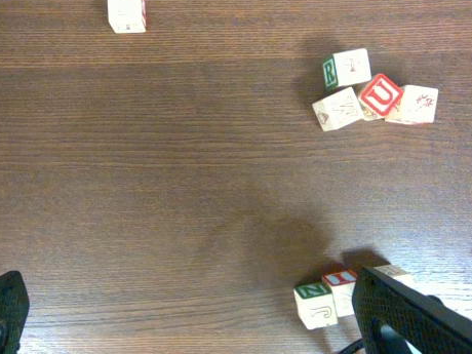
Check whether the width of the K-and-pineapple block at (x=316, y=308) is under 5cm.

yep

